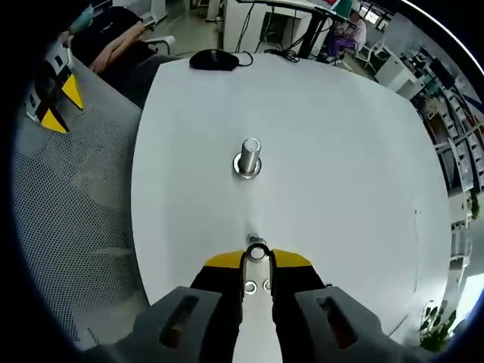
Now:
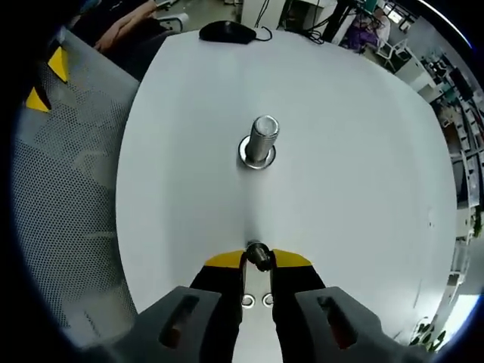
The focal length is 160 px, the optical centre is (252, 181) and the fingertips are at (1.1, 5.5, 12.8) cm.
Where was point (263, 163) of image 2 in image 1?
[253, 173]
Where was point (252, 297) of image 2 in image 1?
[253, 283]
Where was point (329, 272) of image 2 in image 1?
[328, 269]
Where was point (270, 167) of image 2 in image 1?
[258, 176]
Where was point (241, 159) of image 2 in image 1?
[236, 171]
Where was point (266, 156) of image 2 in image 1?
[254, 167]
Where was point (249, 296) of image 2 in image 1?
[251, 282]
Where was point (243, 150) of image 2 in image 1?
[237, 164]
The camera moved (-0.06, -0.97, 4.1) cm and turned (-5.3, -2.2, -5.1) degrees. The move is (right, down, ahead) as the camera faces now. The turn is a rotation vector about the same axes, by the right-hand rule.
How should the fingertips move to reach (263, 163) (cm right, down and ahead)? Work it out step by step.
In image 1: (253, 173)
Lens distortion: small
Without the rotation = (253, 173) rotated by (5.3, 2.2, 5.1) degrees = (261, 158)
Shift in y = 158 - 163 = -5 px, too small to triangulate
Estimated depth: about 15.1 cm
Right of the camera = (x - centre x) * depth / focal length = (263 - 252) * 15.1 / 160 = 1.0 cm
Down from the camera = (y - centre y) * depth / focal length = (163 - 181) * 15.1 / 160 = -1.7 cm
Offset = (right, down, depth) - fingertips = (1.0, -1.7, 15.1) - (1.1, 5.5, 12.8) = (-0.1, -7.2, 2.3) cm
Between the fingers? no
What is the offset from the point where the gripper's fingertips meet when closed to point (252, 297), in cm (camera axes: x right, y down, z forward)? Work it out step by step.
In image 1: (253, 283)
Lens distortion: too large to triangulate
Estimated depth: about 13.8 cm
Right of the camera: about 0.0 cm
Down from the camera: about 12.2 cm
Offset = (right, down, depth) - fingertips = (0.0, 12.2, 13.8) - (1.1, 5.5, 12.8) = (-1.1, 6.7, 1.0) cm
Between the fingers? no
